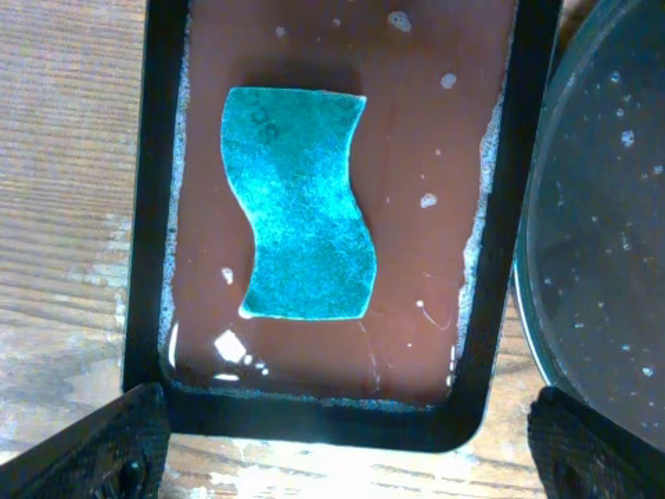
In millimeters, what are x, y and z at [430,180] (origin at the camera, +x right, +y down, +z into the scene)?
(55, -38, 249)

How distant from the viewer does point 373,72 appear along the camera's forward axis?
238 mm

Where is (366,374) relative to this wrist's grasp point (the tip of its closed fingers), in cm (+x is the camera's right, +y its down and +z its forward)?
(1.8, 4.1, 17.1)

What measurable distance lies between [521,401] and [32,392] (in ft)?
0.97

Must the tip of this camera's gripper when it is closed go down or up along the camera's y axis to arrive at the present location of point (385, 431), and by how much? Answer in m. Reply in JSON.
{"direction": "down", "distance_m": 0.073}

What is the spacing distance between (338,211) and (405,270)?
2.22 inches

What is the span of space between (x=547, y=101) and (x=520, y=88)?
1.6 cm

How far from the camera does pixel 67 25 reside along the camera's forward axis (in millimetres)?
235

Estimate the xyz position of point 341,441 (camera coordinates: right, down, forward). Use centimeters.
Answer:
(0.5, 10.9, 25.5)

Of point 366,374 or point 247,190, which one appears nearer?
point 247,190

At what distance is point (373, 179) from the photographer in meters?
0.25

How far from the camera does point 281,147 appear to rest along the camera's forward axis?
223mm

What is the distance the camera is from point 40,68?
0.24 metres

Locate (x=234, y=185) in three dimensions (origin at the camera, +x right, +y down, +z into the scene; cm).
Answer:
(-4.9, -3.2, 22.9)

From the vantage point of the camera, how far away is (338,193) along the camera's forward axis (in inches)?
9.02

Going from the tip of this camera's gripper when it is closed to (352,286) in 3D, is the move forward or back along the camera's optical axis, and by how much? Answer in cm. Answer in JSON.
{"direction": "forward", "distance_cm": 14.0}

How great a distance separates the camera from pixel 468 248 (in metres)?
0.26

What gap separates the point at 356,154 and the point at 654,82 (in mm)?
172

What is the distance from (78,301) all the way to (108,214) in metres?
0.05

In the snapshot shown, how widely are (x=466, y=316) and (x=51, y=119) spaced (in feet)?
0.83

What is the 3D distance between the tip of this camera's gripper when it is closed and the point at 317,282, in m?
0.14

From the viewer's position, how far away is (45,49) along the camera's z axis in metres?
0.24

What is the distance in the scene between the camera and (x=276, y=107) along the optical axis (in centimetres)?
22.1
